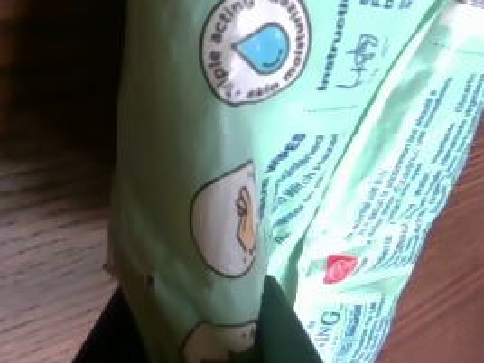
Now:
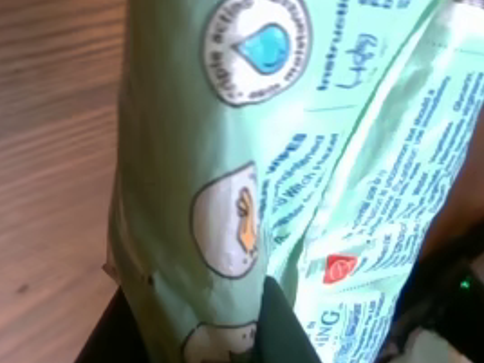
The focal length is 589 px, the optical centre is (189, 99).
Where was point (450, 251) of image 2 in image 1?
out of view
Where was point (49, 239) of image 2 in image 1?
hidden
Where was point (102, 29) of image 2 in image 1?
hidden
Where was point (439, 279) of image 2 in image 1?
out of view
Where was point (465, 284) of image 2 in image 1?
out of view
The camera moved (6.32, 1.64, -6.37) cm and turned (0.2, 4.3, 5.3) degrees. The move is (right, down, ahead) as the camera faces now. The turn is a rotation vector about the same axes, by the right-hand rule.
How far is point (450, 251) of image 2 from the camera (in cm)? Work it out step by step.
Same point in image 1: out of view, so can't triangulate
Estimated depth ≈ 53.9 cm
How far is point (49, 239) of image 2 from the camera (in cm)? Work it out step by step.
Same point in image 1: hidden, so can't triangulate
Estimated depth ≈ 23.5 cm
